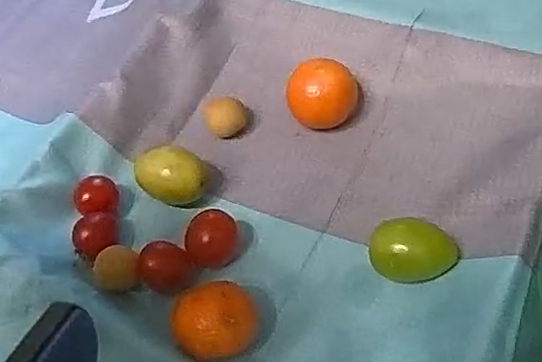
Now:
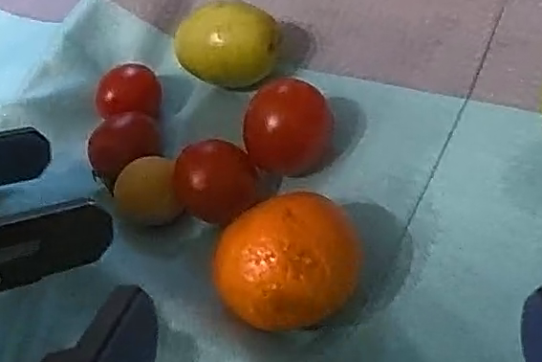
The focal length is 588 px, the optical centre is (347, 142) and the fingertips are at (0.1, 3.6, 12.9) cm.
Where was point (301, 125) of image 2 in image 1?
[223, 240]
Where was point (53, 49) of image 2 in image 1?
[40, 151]
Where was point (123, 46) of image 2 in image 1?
[91, 158]
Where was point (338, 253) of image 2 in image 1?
[248, 319]
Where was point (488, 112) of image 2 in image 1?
[335, 242]
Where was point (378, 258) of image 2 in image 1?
[264, 324]
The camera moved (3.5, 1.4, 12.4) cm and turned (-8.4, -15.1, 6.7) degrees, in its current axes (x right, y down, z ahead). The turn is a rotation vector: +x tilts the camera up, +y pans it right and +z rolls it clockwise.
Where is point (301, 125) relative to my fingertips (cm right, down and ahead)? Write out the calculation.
Match in image 1: (223, 240)
Lens distortion: small
Corrected for the turn = (223, 240) rotated by (8.4, 15.1, -6.7) degrees = (387, 156)
Disparity in x = 387 − 301 = 86 px
Pixels from centre = 387 − 347 = 40 px
Depth = (focal length × move right − pixels from centre × move ahead) ÷ disparity = (588 × 3.5 − 40 × 12.4) ÷ 86 = (2058 − 496) ÷ 86 = 1562 ÷ 86 = 18.2 cm
Right of the camera = (x − centre x) × depth ÷ focal length = (301 − 347) × 18.2 ÷ 588 = -1.4 cm
Down from the camera = (y − centre y) × depth ÷ focal length = (125 − 142) × 18.2 ÷ 588 = -0.5 cm
Offset = (right, down, depth) − fingertips = (-1.4, -0.5, 18.2) − (0.1, 3.6, 12.9) = (-1.5, -4.1, 5.3) cm
Between the fingers? no
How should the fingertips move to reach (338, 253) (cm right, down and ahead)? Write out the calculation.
Match in image 1: (248, 319)
Lens distortion: small
Corrected for the turn = (248, 319) rotated by (8.4, 15.1, -6.7) degrees = (420, 228)
Disparity in x = 420 − 338 = 82 px
Pixels from centre = 420 − 347 = 73 px
Depth = (focal length × move right − pixels from centre × move ahead) ÷ disparity = (588 × 3.5 − 73 × 12.4) ÷ 82 = (2058 − 905.2) ÷ 82 = 1152.8 ÷ 82 = 14.1 cm
Right of the camera = (x − centre x) × depth ÷ focal length = (338 − 347) × 14.1 ÷ 588 = -0.2 cm
Down from the camera = (y − centre y) × depth ÷ focal length = (253 − 142) × 14.1 ÷ 588 = 2.7 cm
Offset = (right, down, depth) − fingertips = (-0.2, 2.7, 14.1) − (0.1, 3.6, 12.9) = (-0.3, -0.9, 1.2) cm
Between the fingers? maybe
